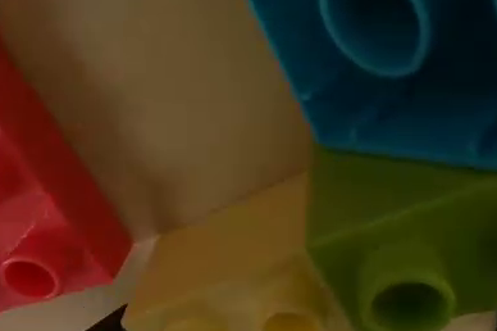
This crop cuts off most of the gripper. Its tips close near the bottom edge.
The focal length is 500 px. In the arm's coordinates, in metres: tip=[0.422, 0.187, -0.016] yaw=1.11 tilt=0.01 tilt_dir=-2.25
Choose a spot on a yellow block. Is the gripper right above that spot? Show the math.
Yellow block: at (228, 266)
Spot straight below the gripper: (323, 330)
Offset right in the image ~ -0.012 m
Offset up in the image ~ 0.030 m
Image right, in the arm's axes = (cos(yaw), sin(yaw)) = (cos(1.11), sin(1.11)) = (0.445, 0.896)
Image up, in the arm's axes = (-sin(yaw), cos(yaw)) = (-0.896, 0.445)
Move = offset right * image right + offset up * image up = -0.012 * (0.445, 0.896) + 0.030 * (-0.896, 0.445) = (-0.032, 0.003) m
New position = tip + move = (0.422, 0.187) + (-0.032, 0.003) = (0.390, 0.190) m
Length of the move = sqrt((-0.032)**2 + 0.003**2) = 0.032 m
Lined up (within 0.02 m)? 0.032 >= 0.02, so no
